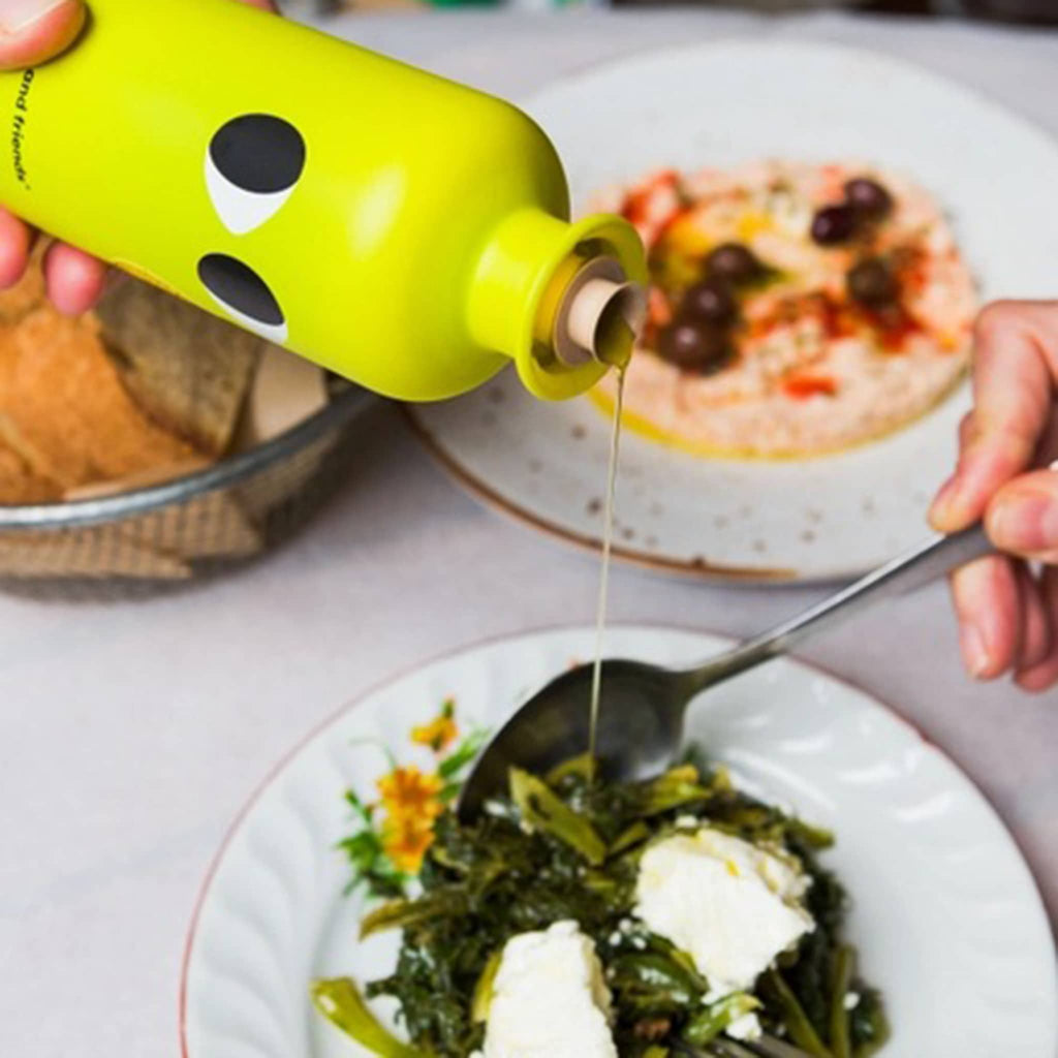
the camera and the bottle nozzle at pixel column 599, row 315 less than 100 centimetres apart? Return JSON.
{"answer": true}
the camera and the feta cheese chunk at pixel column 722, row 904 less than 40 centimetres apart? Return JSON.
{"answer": false}
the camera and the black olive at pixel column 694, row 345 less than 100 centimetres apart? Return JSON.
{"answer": true}
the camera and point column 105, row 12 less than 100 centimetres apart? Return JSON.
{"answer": true}
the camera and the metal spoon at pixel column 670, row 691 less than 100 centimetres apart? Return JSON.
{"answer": true}
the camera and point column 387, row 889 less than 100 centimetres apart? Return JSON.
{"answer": true}
